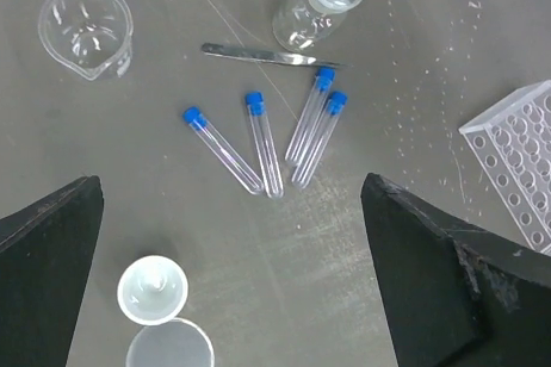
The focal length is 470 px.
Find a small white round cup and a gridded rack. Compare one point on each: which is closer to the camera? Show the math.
Small white round cup: at (153, 287), depth ≈ 31.9 cm
Gridded rack: at (534, 155), depth ≈ 40.9 cm
Compare the depths: 31.9 < 40.9
Answer: small white round cup
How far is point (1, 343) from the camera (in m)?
0.086
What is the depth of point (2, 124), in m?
0.343
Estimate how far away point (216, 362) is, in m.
0.345
